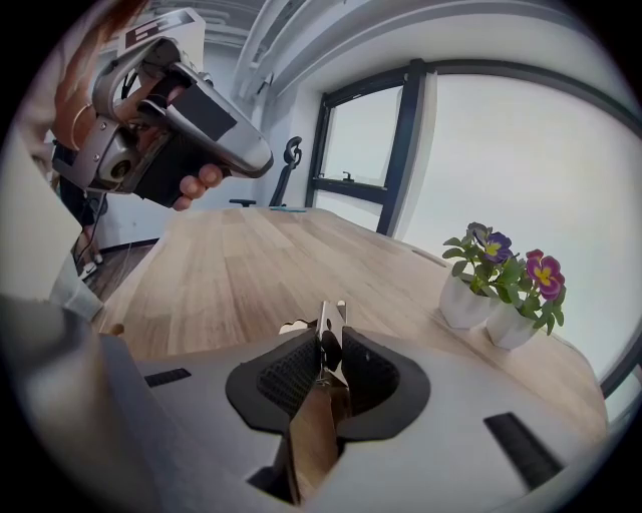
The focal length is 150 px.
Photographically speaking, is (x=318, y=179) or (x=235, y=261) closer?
(x=235, y=261)

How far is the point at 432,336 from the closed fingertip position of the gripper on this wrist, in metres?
0.17

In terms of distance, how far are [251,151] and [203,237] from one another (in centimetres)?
34.3

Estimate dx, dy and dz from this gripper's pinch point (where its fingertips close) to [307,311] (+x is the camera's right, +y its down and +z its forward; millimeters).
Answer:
(-18, 17, 73)

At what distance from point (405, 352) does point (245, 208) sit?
2.548 feet

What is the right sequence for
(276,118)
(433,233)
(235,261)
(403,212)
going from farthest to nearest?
(276,118) > (403,212) > (433,233) > (235,261)

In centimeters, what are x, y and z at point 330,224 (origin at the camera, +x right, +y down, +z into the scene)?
(1.3, -11.7, 57.9)

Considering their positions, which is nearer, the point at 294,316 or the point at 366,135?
the point at 294,316

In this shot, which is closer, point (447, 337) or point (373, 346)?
point (373, 346)

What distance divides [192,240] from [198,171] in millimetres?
297

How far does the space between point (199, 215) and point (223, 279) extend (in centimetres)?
47.4

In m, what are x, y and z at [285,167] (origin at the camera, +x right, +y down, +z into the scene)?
(-0.291, -0.607, 0.943)

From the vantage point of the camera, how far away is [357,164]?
1.01 m

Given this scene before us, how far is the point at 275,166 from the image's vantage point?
141.5 centimetres

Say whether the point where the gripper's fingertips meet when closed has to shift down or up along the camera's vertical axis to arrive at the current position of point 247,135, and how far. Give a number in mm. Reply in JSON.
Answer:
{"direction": "up", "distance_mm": 132}

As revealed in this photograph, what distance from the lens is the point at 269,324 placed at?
0.15 metres

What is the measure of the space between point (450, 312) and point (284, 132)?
5.546ft

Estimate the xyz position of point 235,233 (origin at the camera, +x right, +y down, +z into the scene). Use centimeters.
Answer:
(-24.5, -5.6, 36.4)

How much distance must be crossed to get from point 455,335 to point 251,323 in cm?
27.0

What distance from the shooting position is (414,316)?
194 millimetres

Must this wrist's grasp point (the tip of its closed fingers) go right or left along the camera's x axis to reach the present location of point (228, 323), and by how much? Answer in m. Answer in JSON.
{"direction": "left", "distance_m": 0.101}

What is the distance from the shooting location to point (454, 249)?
18.1cm

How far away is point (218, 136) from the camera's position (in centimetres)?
6.7

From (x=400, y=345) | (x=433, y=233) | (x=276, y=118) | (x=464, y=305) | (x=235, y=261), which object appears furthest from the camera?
(x=276, y=118)

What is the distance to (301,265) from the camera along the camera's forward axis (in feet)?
0.91

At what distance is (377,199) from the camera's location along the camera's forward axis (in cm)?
88.5

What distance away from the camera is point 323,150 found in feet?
4.08
